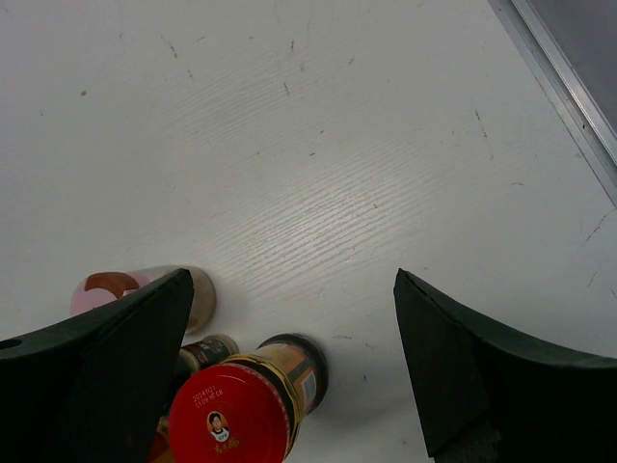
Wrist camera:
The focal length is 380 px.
<question>how far apart pixel 581,227 and pixel 178,449
[millimetres] Tell me briefly.</question>
<answer>Around 312mm, point to point.</answer>
<question>What distance is pixel 581,227 from the camera at in millimetres? Tell me briefly.</question>
<answer>About 284mm.</answer>
<question>What distance is pixel 416,195 from the camera at in millimetres? Tell me briefly.</question>
<answer>Roughly 314mm from the viewpoint.</answer>
<question>How far from the camera would you say pixel 164,161 is in millimetres? Tell me briefly.</question>
<answer>Somewhere near 371mm.</answer>
<question>depth of pixel 168,259
[millimetres] Tell me briefly.</question>
<answer>It's about 359mm away.</answer>
